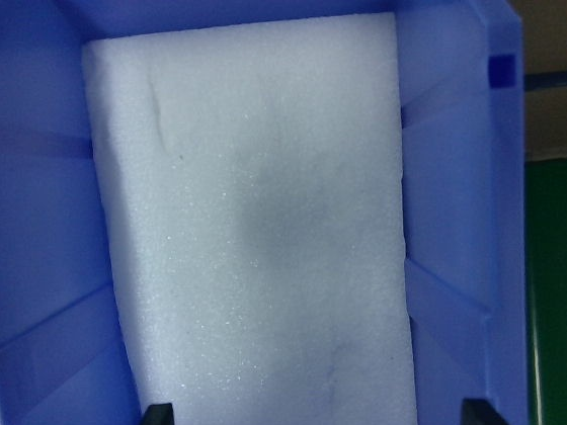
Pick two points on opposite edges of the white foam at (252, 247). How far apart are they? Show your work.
Physical span ≈ 16.6 cm
Endpoints: (112, 261), (402, 233)
Apparent span = √((402 - 112)² + (261 - 233)²) = 291 px
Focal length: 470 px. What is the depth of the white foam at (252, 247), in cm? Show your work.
Depth = focal length × physical span / apparent span = 470 × 16.6 / 291 = 26.8 cm
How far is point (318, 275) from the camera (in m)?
0.268
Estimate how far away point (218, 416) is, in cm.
27.9
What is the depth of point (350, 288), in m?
0.268
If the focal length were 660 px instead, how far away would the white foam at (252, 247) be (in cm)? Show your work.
Depth = focal length × physical span / apparent span = 660 × 16.6 / 291 = 37.6 cm
